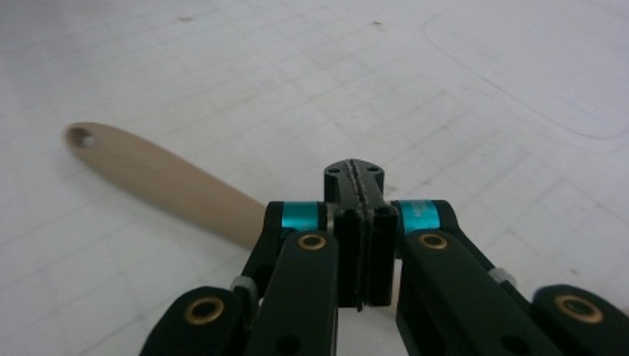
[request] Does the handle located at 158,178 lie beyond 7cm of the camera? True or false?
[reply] True
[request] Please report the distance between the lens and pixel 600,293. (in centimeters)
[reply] 13.1cm from the camera.
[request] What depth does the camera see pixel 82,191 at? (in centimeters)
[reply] 14.8cm from the camera.
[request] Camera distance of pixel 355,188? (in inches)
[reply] It's roughly 3.2in from the lens.
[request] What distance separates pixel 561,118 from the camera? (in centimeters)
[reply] I'd estimate 19.0cm.
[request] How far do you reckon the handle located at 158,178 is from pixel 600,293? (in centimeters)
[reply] I get 19.2cm.
